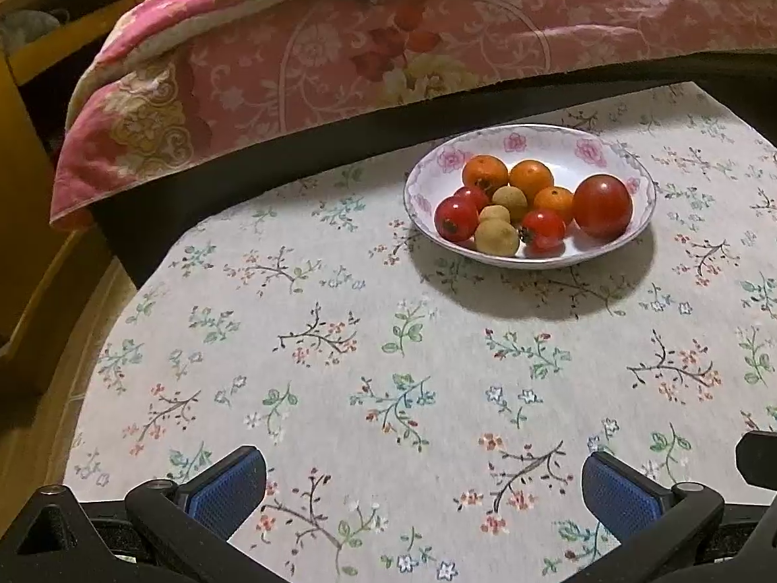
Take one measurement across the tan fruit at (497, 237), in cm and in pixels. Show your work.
Physical size ≈ 2.8 cm
Edge pixels: (475, 233), (519, 241)
Apparent size = √((519 - 475)² + (241 - 233)²) = 45 px
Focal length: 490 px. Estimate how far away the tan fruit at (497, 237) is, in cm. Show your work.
Distance = focal length × physical size / apparent size = 490 × 2.8 / 45 = 30.5 cm
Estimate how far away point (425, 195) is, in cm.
35.7
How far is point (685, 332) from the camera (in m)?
0.272
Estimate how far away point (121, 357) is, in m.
0.316
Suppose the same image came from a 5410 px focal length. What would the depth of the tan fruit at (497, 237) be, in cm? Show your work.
Distance = focal length × physical size / apparent size = 5410 × 2.8 / 45 = 336.6 cm
